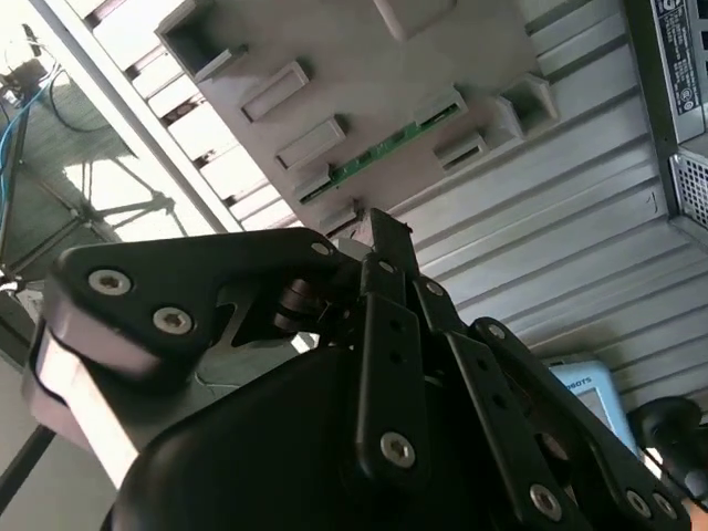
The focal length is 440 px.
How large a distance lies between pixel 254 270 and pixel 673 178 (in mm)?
381

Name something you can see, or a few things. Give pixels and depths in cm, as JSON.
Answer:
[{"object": "grey holder tray", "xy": [366, 66], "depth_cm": 31.2}]

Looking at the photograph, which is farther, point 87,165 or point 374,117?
point 87,165

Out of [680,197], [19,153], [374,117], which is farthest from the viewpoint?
[19,153]

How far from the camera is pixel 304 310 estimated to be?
0.376ft

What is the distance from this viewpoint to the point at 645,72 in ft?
1.002

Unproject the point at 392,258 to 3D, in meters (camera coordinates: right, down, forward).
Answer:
(0.012, -0.001, 0.138)

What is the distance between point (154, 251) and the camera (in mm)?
89

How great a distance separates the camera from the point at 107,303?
0.238 ft

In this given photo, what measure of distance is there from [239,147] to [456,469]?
32.1cm

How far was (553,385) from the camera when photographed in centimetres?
11.0

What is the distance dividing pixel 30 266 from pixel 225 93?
105.2cm

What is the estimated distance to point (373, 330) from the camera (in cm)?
9.2

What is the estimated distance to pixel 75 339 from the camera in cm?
7.2

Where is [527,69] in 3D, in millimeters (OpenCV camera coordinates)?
(126, -139, 312)

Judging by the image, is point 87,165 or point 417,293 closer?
point 417,293

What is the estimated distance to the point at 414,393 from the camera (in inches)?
3.19

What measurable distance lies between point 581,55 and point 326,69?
18.3 centimetres
